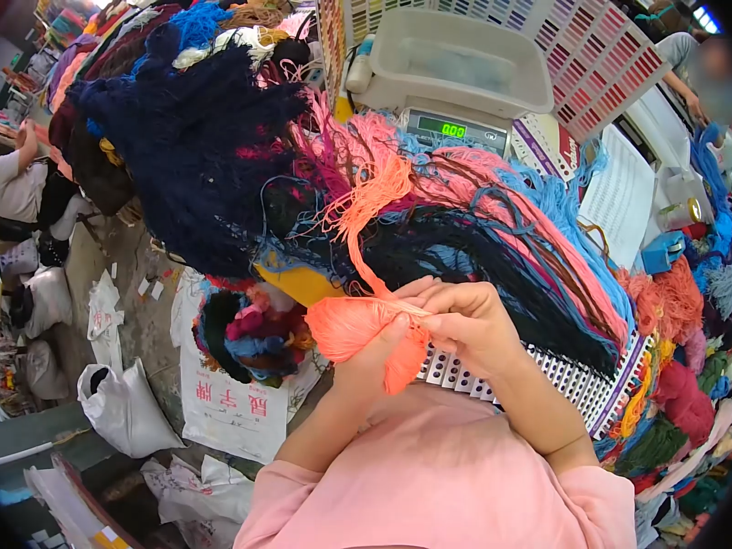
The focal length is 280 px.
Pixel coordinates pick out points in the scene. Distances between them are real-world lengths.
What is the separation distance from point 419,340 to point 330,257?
0.217 m

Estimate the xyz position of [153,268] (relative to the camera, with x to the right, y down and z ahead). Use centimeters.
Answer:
(-101.8, -2.1, 107.0)

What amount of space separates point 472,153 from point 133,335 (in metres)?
1.602

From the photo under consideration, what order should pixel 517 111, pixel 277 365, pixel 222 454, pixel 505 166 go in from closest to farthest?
pixel 517 111
pixel 505 166
pixel 277 365
pixel 222 454

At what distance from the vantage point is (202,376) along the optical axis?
39.88 inches

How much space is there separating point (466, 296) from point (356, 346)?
9.6cm

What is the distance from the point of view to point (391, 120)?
41.1 centimetres

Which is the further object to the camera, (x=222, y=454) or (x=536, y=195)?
(x=222, y=454)

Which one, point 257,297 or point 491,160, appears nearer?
point 491,160

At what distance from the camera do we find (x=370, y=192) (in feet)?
1.247

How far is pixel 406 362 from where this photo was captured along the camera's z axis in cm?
23.5

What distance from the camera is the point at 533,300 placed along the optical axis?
13.99 inches

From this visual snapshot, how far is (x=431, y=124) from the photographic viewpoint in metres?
0.401

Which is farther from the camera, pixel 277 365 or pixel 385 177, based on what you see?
pixel 277 365

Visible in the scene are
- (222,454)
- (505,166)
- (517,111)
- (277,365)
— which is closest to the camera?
(517,111)

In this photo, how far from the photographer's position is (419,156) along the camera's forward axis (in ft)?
1.275

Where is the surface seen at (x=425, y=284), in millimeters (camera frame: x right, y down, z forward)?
(51, 9, 237)

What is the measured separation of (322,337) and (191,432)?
4.072 ft

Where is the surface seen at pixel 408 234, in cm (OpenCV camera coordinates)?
(6.0, -5.7, 39.5)

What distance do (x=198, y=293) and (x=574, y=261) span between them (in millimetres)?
1244

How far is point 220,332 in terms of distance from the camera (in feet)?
2.673

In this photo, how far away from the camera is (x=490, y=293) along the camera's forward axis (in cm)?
21.5

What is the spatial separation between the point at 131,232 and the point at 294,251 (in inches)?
50.20
